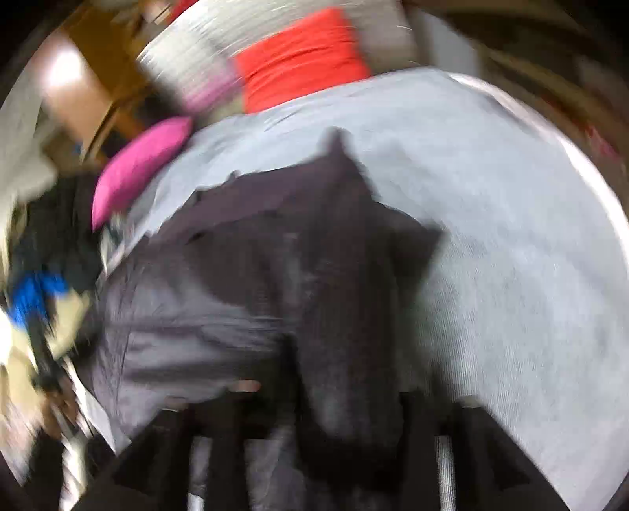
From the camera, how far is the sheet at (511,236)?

13.6 cm, roughly.

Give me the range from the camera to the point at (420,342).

Close to 13.4 cm.

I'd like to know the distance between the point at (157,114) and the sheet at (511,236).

124.7 cm

